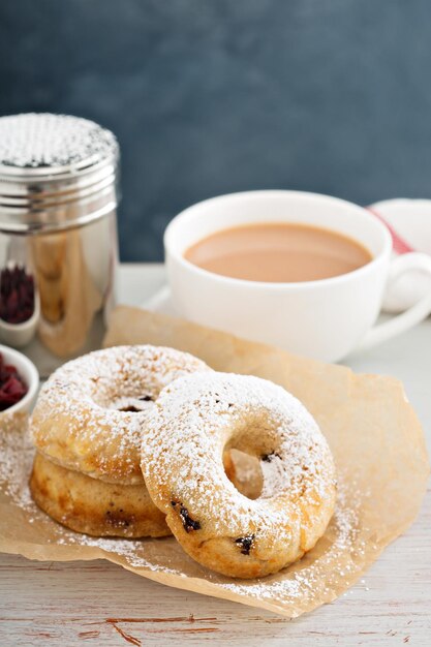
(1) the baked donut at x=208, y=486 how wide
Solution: ~3.1 inches
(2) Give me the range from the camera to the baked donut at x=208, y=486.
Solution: ~19.4 inches
